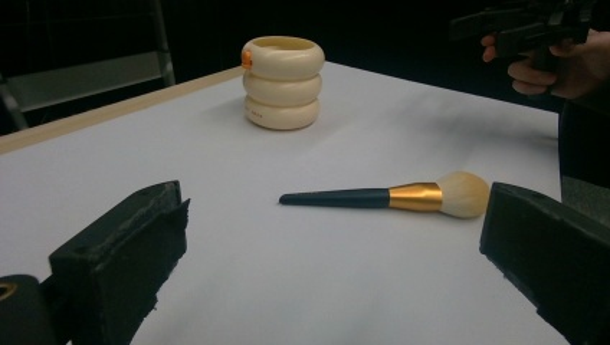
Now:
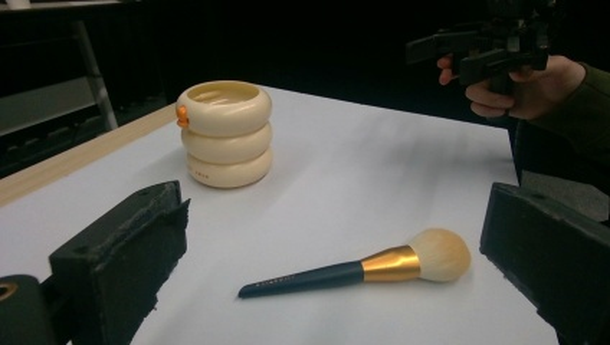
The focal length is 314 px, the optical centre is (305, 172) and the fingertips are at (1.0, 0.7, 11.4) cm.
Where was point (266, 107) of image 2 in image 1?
[319, 59]
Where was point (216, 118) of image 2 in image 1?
[275, 62]
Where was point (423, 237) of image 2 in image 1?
[449, 176]
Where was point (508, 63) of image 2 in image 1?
[547, 36]
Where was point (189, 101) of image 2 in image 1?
[254, 46]
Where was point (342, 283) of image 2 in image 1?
[369, 205]
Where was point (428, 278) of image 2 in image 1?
[448, 212]
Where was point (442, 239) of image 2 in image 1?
[466, 179]
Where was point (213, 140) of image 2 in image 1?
[270, 82]
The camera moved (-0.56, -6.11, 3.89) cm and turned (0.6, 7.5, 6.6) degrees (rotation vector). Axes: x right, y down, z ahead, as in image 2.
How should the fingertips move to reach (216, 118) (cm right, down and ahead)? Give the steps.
Match in image 1: (275, 62)
Lens distortion: small
Corrected for the turn = (275, 62) rotated by (-0.6, -7.5, -6.6) degrees = (220, 70)
Shift in y = 70 − 118 = -48 px
Pixels from centre = 70 − 172 = -102 px
Depth = (focal length × move down − pixels from centre × move ahead) ÷ shift = (314 × (-6.11) − (-102) × 3.89) ÷ (-48) = (-1918.54 − (-396.78)) ÷ (-48) = -1521.76 ÷ (-48) = 31.7 cm
Right of the camera = (x − centre x) × depth ÷ focal length = (216 − 305) × 31.7 ÷ 314 = -9.0 cm
Down from the camera = (y − centre y) × depth ÷ focal length = (118 − 172) × 31.7 ÷ 314 = -5.5 cm
Offset = (right, down, depth) − fingertips = (-9.0, -5.5, 31.7) − (1.0, 0.7, 11.4) = (-10.0, -6.2, 20.3) cm
Is that point where the fingertips would close? no
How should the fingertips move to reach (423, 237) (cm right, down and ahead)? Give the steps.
Match in image 1: (449, 176)
Lens distortion: small
Corrected for the turn = (449, 176) rotated by (-0.6, -7.5, -6.6) degrees = (402, 166)
Shift in y = 166 − 237 = -71 px
Pixels from centre = 166 − 172 = -6 px
Depth = (focal length × move down − pixels from centre × move ahead) ÷ shift = (314 × (-6.11) − (-6) × 3.89) ÷ (-71) = (-1918.54 − (-23.34)) ÷ (-71) = -1895.2 ÷ (-71) = 26.7 cm
Right of the camera = (x − centre x) × depth ÷ focal length = (423 − 305) × 26.7 ÷ 314 = 10.0 cm
Down from the camera = (y − centre y) × depth ÷ focal length = (237 − 172) × 26.7 ÷ 314 = 5.5 cm
Offset = (right, down, depth) − fingertips = (10.0, 5.5, 26.7) − (1.0, 0.7, 11.4) = (9.0, 4.8, 15.3) cm
Is that point where the fingertips would close? no
